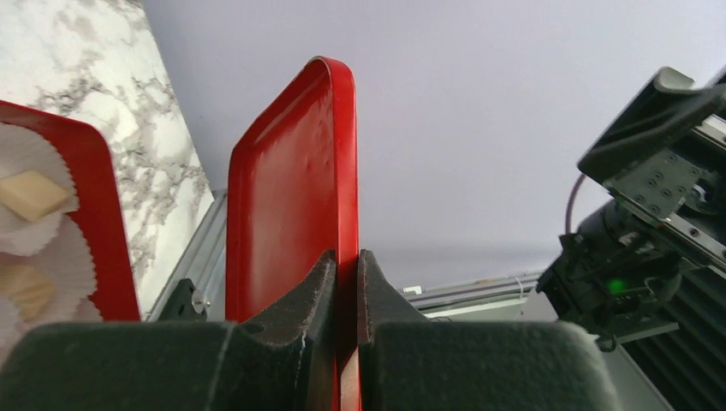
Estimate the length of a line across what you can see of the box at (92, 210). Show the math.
True size: about 12.8 cm
Endpoints: (42, 111), (135, 294)
Size in the image = sqrt((135 - 42)^2 + (294 - 111)^2) = 205 px
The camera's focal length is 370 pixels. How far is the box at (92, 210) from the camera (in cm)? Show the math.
Distance = focal length * true size / size in the image = 370 * 12.8 / 205 = 23.1 cm
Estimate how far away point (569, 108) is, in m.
0.607
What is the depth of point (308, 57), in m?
0.534
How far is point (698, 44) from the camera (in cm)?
57.5
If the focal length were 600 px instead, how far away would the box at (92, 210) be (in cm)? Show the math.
Distance = focal length * true size / size in the image = 600 * 12.8 / 205 = 37.5 cm
